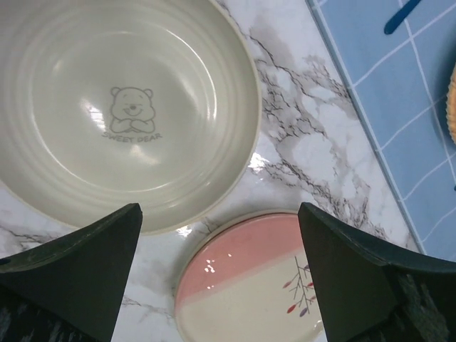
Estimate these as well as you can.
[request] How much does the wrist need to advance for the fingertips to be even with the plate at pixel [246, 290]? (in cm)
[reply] The approach depth from the fingertips to the plate at pixel [246, 290] is about 2.0 cm.
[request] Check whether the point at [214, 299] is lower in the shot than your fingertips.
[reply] Yes.
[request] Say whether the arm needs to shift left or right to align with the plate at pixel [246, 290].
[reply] Relative to the end effector, the plate at pixel [246, 290] falls on the right.
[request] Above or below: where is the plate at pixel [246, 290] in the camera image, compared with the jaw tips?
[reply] In the camera image, the plate at pixel [246, 290] is below the jaw tips.
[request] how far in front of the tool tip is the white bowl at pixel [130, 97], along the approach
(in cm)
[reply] Along the tool axis, the white bowl at pixel [130, 97] sits beyond the tool tip by 12.0 cm.
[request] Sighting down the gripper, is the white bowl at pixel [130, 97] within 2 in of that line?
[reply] no
